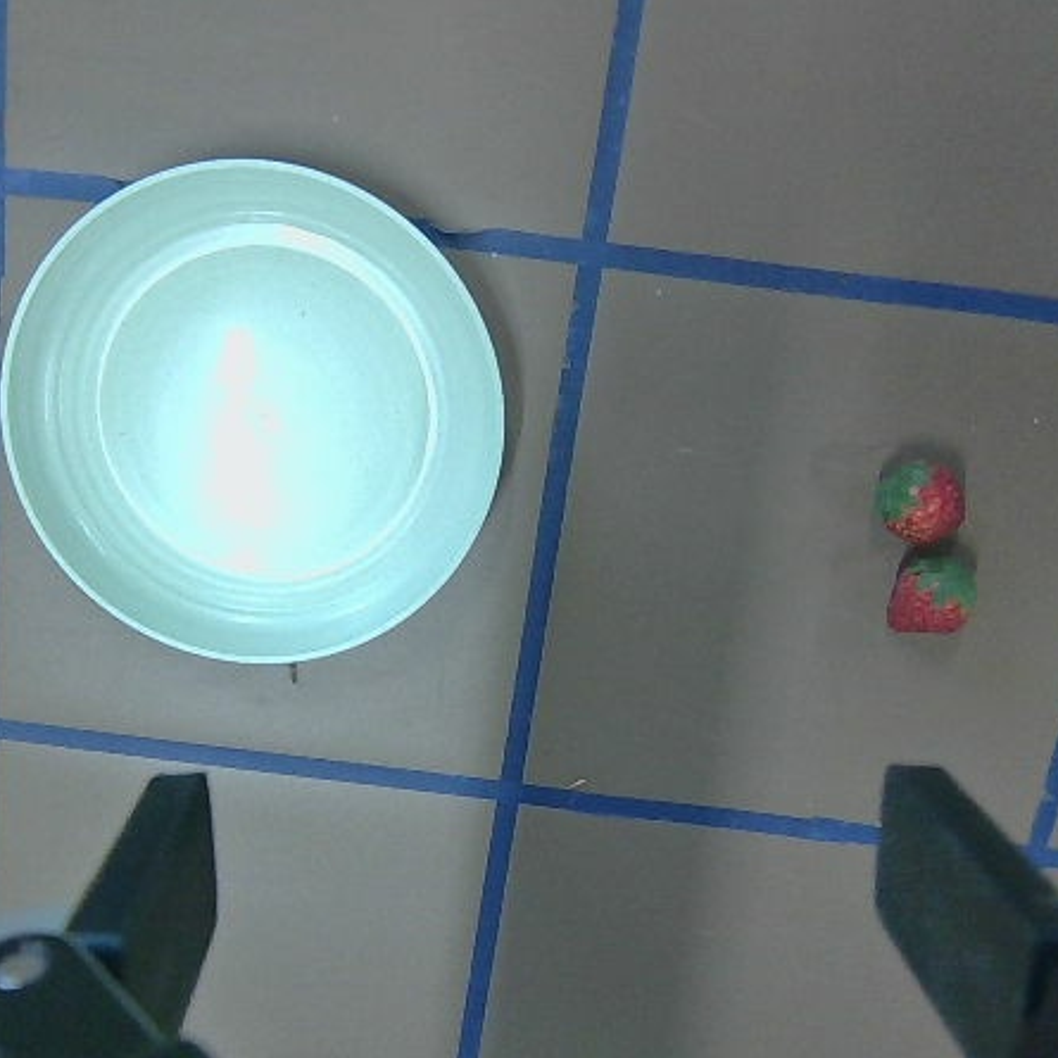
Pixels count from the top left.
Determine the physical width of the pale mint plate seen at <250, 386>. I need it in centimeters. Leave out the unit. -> 19.5
